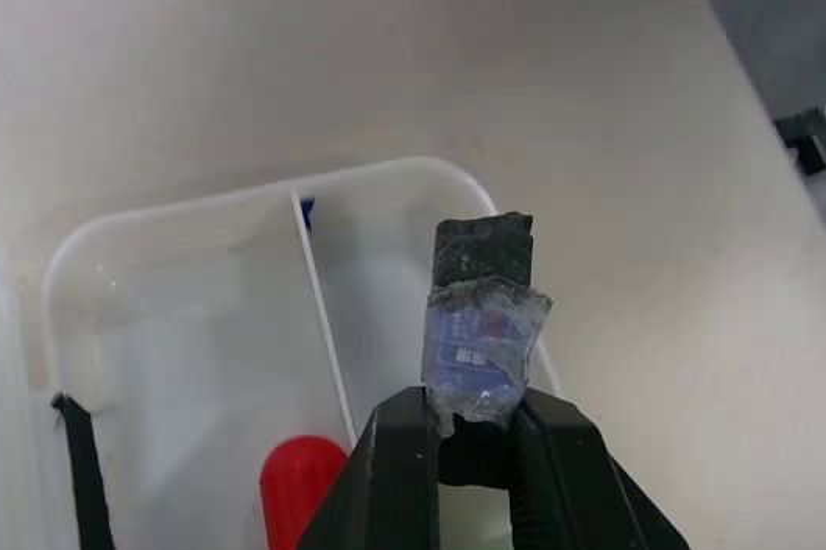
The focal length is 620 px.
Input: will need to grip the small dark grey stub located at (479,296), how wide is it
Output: approx. 18 mm
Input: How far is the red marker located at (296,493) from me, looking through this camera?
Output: approx. 105 mm
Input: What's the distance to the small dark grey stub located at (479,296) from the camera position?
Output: approx. 92 mm
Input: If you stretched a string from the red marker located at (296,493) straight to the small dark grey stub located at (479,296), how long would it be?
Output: approx. 46 mm
